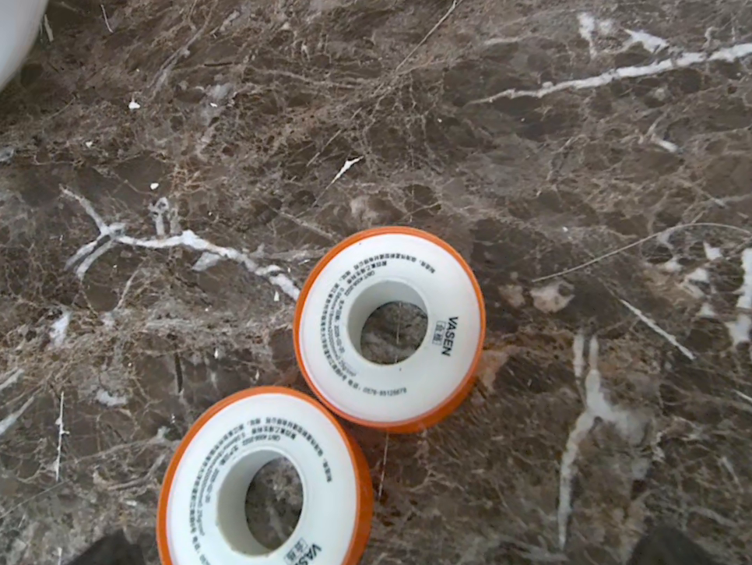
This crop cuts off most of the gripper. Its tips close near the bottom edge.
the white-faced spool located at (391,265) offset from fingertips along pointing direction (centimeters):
12
